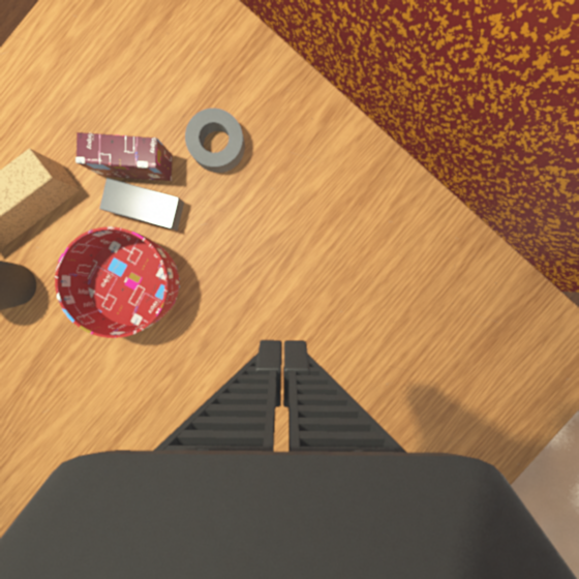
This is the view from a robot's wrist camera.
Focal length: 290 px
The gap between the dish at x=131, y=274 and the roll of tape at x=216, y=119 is 9.7 cm.
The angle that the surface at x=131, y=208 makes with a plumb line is 90°.
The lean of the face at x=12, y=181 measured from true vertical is 90°.
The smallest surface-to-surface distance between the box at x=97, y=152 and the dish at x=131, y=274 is 6.1 cm.
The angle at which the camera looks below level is 87°.
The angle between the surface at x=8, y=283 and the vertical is 3°.
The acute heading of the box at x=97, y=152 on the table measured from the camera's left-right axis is 4°.
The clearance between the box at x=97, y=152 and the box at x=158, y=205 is 0.7 cm.
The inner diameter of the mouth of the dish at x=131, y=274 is 10.5 cm.
